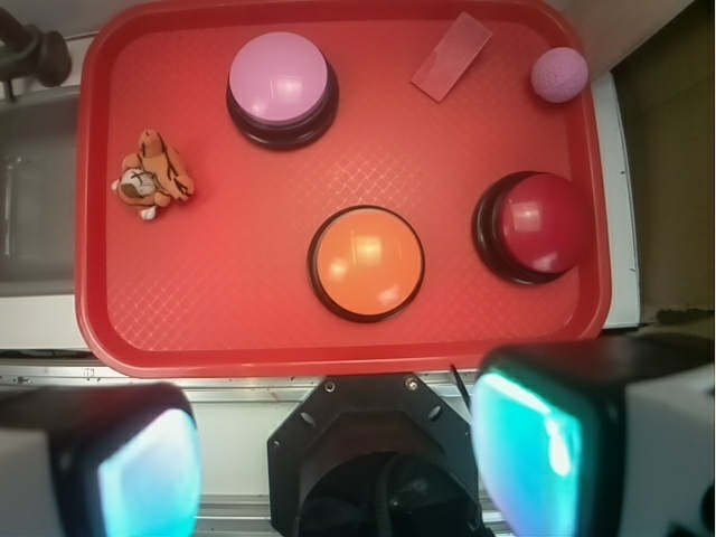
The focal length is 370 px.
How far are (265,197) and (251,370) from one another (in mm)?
135

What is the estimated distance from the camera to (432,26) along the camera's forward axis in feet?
0.997

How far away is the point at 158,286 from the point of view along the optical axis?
0.939 feet

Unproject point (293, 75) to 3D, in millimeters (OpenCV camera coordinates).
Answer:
(-33, -142, 260)

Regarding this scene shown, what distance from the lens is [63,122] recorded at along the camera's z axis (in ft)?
0.970

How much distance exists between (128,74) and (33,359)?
250mm

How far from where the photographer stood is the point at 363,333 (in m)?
0.289

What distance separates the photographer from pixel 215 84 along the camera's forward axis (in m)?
0.295

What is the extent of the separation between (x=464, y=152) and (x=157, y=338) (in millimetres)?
288

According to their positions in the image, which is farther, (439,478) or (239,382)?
(239,382)

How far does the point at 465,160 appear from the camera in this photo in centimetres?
29.8

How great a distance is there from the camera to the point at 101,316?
28.0 centimetres

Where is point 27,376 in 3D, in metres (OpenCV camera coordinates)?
(-0.259, 0.085, 0.283)

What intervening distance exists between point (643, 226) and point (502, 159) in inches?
5.45

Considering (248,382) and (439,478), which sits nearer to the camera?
(439,478)

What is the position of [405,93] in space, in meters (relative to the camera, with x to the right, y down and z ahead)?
(0.054, -0.149, 0.300)

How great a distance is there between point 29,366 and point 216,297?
17.1 cm

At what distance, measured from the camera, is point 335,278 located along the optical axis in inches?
10.31

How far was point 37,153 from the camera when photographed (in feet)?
0.970

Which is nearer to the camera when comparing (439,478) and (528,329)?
(439,478)

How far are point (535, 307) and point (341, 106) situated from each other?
0.741ft
